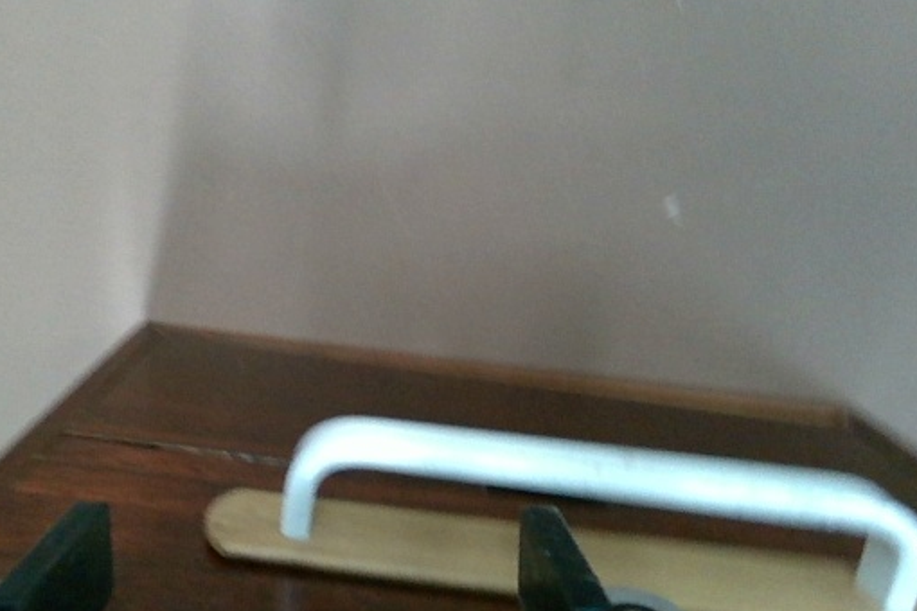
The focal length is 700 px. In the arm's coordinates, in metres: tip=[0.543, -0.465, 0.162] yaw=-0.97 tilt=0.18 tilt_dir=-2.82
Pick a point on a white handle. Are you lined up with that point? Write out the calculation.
White handle: at (822, 500)
Where the gripper would land: (323, 489)
Error right in the picture ~ 0.130 m
Error up in the picture ~ 0.000 m
Picture right, in the arm's axes = (cos(yaw), sin(yaw)) = (cos(-0.97), sin(-0.97)) = (0.565, -0.825)
Picture up, in the arm's axes = (-sin(yaw), cos(yaw)) = (0.825, 0.565)
Move = error right * picture right + error up * picture up = 0.130 * (0.565, -0.825) + 0.000 * (0.825, 0.565) = (0.073, -0.107) m
Goal = tip + move = (0.543, -0.465) + (0.073, -0.107) = (0.616, -0.572) m
Length of the move = sqrt(0.073**2 + (-0.107)**2) = 0.130 m
Lined up (within 0.02 m)? 0.130 >= 0.02, so no
